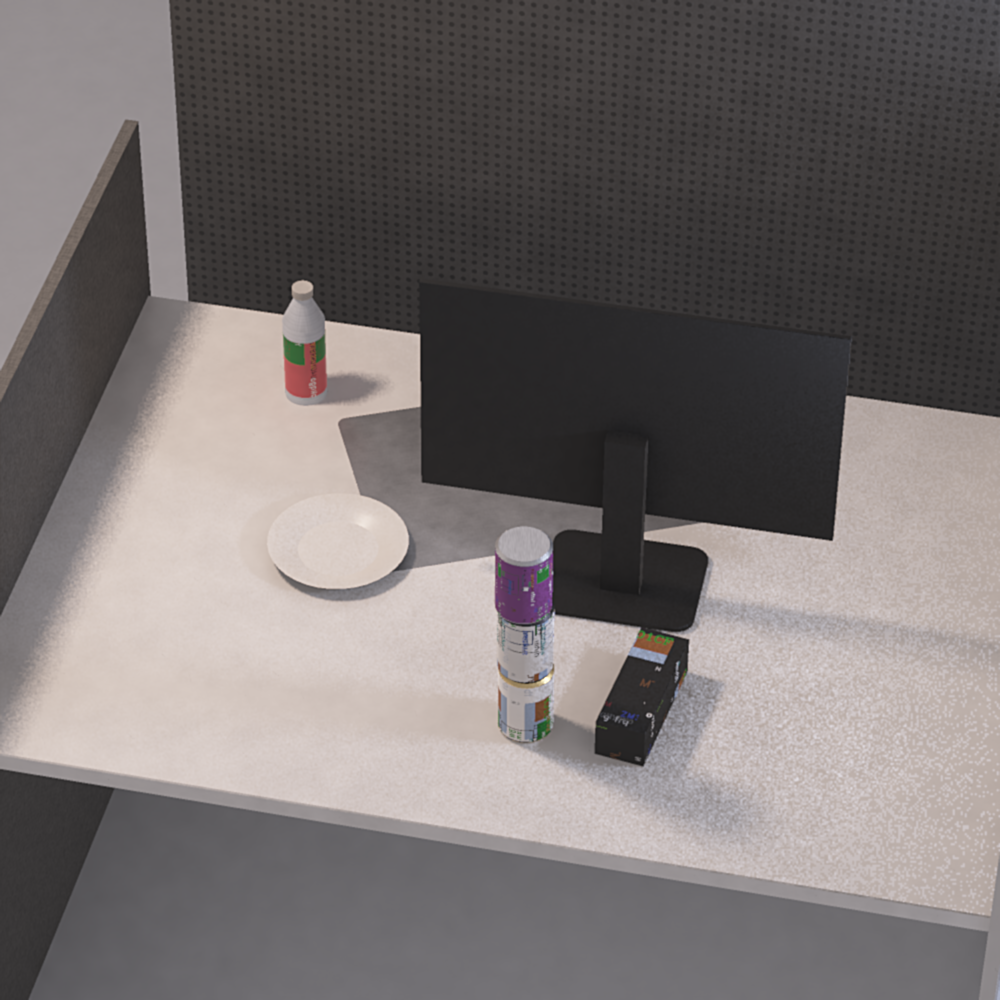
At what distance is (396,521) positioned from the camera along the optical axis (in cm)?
521.3

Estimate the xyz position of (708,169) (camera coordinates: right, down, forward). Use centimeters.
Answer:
(31.2, -49.5, 554.9)

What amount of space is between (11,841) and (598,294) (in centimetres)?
125.6

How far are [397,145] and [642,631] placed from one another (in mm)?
1035

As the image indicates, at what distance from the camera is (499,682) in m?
4.872

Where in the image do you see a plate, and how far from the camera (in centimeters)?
[337, 541], 520.2 centimeters

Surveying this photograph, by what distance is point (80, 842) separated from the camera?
5.698 metres

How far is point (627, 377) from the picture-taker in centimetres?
489.6

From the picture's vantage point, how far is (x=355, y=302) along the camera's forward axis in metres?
5.870

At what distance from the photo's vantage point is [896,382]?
18.834 ft

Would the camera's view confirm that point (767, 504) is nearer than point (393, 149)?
Yes

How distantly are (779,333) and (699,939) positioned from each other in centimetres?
121.8

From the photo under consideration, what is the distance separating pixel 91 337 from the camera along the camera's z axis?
5336mm

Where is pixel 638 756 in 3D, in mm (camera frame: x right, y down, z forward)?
(182, 338, 4874)

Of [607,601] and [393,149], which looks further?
[393,149]

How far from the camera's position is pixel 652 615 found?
16.683 ft

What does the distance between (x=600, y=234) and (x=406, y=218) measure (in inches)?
12.06
